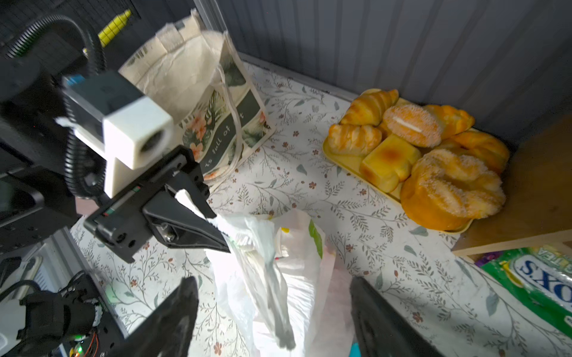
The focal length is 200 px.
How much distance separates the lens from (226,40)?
1.056ft

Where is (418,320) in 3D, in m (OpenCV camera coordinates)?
(0.234, 0.224, 0.327)

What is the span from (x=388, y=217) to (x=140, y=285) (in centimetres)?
55.7

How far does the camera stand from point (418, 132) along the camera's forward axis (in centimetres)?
37.1

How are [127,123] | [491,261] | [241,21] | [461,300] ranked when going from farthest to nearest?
[241,21] → [461,300] → [491,261] → [127,123]

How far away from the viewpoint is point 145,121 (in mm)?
116

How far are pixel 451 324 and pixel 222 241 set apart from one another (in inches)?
15.53

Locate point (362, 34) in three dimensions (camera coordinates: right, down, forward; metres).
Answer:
(0.184, -0.278, 0.427)

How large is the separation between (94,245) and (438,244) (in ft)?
2.581

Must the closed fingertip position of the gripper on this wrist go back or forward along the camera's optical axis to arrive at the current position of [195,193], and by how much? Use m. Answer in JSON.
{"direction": "forward", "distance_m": 0.081}

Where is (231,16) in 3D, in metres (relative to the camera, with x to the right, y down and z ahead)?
(-0.140, -0.465, 0.628)

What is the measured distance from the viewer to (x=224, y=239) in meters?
0.168

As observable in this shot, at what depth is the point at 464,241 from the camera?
0.335m

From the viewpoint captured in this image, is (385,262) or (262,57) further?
(262,57)

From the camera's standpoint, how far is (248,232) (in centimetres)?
14.8

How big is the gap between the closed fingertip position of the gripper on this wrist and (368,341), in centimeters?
4.3

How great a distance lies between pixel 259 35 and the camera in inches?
24.28

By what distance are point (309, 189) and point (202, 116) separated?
26.3 centimetres

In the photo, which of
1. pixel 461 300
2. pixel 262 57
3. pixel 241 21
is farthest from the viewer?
pixel 262 57

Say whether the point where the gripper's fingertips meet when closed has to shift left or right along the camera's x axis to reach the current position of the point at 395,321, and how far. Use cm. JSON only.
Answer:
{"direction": "right", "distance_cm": 4.0}

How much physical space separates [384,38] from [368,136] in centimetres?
18.5

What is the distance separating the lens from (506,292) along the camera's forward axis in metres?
0.318

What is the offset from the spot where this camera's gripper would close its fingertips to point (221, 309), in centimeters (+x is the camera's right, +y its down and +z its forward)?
(-10.7, 20.2, 30.3)

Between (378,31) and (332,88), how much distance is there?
0.174 metres

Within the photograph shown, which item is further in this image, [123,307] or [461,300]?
[123,307]

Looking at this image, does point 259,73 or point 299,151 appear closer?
point 299,151

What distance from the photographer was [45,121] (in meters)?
0.150
